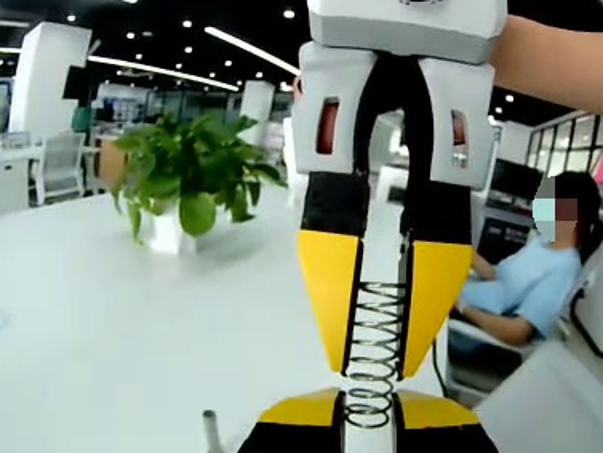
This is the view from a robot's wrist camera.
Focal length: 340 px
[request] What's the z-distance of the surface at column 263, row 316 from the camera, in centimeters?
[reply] 50.8 centimeters
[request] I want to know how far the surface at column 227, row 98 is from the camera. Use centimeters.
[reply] 581.9 centimeters
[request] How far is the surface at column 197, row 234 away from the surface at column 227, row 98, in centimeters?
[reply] 581.9 centimeters
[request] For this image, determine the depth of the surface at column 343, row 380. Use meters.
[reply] 0.382 meters
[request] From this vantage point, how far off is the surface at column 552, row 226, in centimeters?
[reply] 82.0 centimeters
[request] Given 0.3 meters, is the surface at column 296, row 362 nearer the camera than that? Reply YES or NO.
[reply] NO
